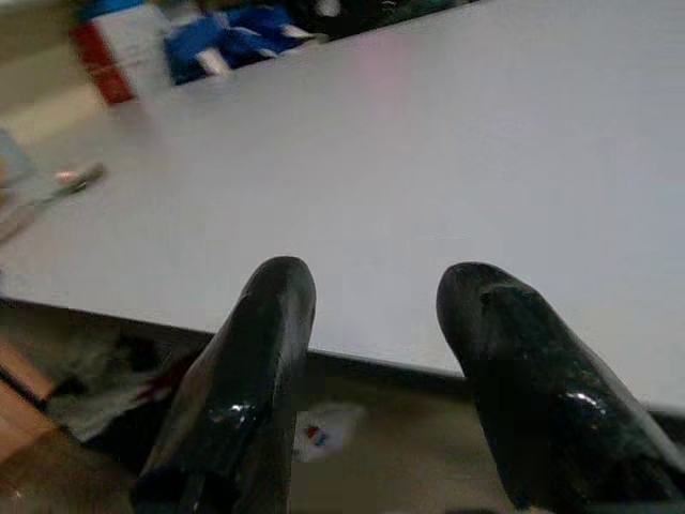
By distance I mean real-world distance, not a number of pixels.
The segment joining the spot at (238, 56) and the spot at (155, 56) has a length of 0.235m.
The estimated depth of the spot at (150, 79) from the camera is 1.078m.
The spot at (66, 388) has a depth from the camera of 0.942m.
